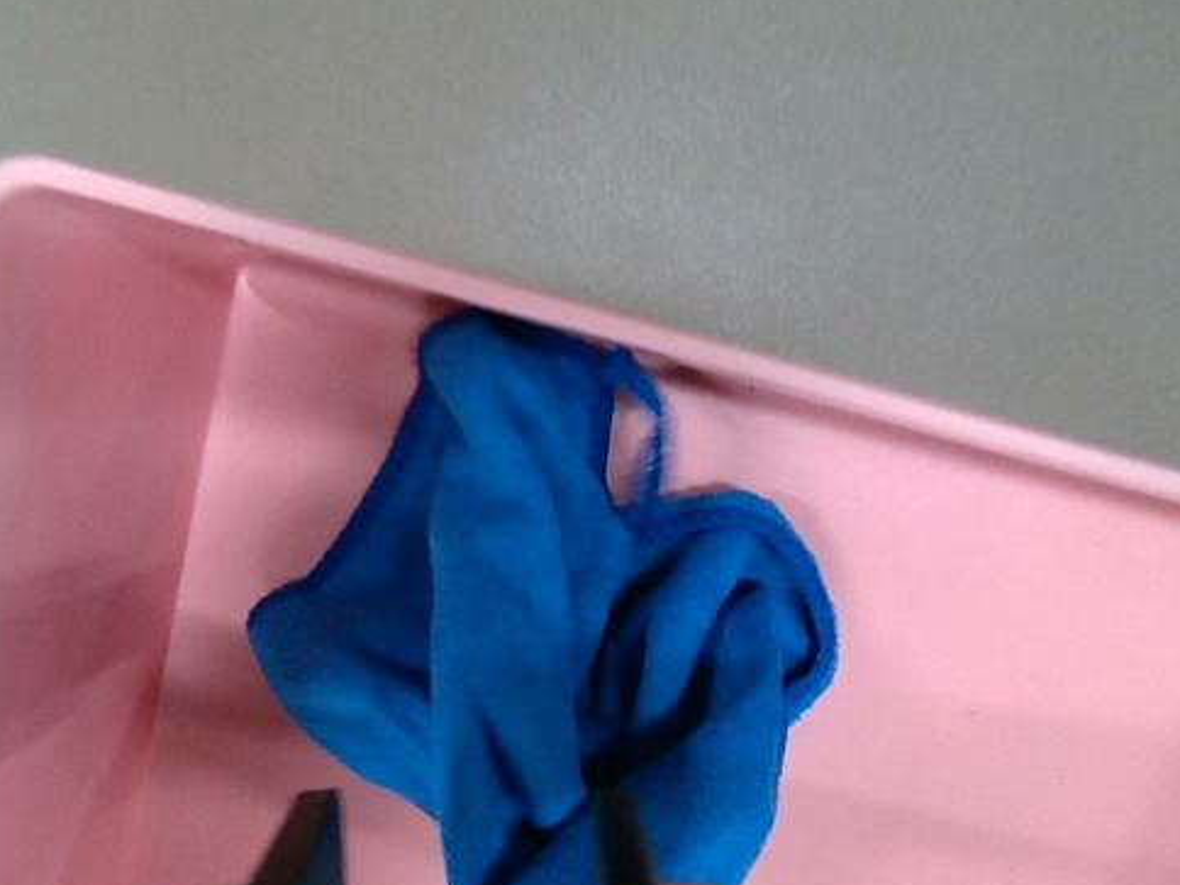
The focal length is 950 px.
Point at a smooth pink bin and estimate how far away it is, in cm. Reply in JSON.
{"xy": [171, 383], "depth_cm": 21.9}
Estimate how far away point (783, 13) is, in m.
0.217
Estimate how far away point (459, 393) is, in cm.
21.9
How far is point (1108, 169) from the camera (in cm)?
22.2
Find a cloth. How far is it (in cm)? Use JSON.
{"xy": [508, 644], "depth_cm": 20.1}
